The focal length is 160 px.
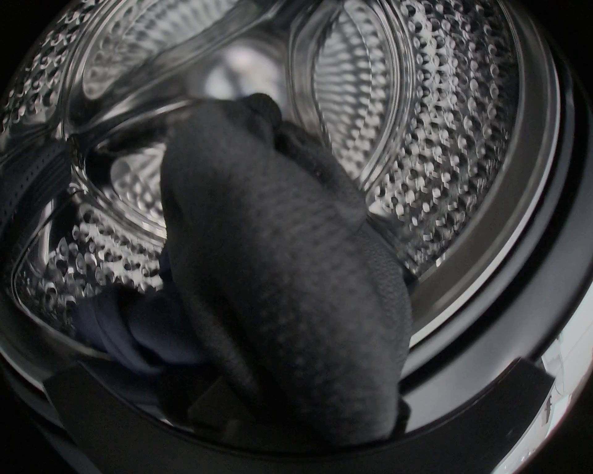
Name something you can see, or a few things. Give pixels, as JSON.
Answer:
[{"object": "blue cloth", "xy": [142, 327]}, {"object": "drum", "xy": [444, 123]}]

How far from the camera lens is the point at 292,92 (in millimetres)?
129

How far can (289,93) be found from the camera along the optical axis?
5.09 inches

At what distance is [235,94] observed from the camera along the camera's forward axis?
0.390 ft

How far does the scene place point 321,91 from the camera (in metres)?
0.139
